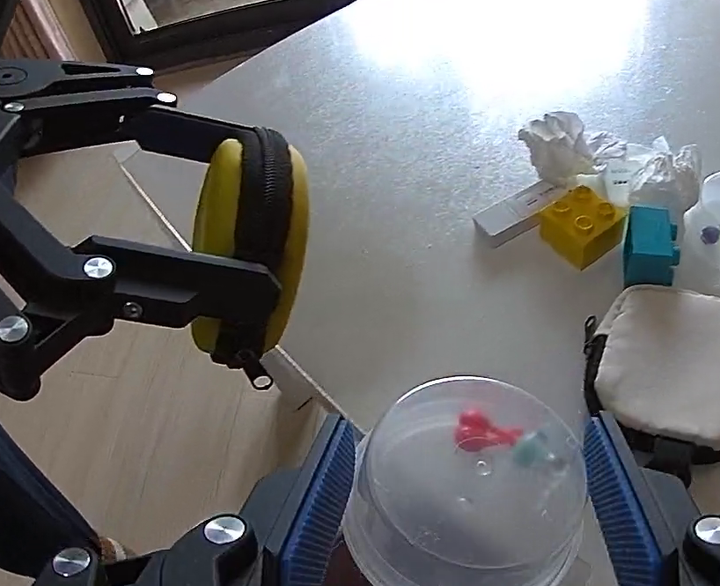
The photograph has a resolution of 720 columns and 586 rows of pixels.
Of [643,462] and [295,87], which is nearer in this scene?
[643,462]

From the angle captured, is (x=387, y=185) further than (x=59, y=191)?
No

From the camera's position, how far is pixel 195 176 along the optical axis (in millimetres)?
382

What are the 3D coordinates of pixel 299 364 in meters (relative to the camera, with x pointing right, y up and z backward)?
(-0.030, -0.034, -0.260)

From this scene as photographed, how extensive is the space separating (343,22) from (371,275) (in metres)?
0.337

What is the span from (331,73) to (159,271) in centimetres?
34.8

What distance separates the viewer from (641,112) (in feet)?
1.033

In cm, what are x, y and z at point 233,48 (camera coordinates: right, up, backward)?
(-41.2, 73.2, -151.1)

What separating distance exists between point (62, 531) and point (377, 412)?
371 millimetres

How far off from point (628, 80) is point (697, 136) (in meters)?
0.078

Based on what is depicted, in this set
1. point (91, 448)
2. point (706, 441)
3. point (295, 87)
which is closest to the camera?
point (706, 441)

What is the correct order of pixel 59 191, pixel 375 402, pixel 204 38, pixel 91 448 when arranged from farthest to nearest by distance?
pixel 204 38 > pixel 59 191 > pixel 91 448 > pixel 375 402

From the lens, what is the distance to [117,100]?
179mm

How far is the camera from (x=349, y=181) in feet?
1.096

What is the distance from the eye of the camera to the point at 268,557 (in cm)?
7.6

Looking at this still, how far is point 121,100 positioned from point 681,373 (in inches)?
9.53

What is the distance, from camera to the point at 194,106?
455 millimetres

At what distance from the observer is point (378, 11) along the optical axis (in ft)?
1.627

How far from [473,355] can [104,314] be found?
6.47 inches

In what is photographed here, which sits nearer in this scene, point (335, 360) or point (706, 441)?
point (706, 441)

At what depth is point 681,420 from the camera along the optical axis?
176 millimetres

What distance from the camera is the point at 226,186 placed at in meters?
0.149

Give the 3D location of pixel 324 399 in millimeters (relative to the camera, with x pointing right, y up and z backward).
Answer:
(-17, -49, -251)
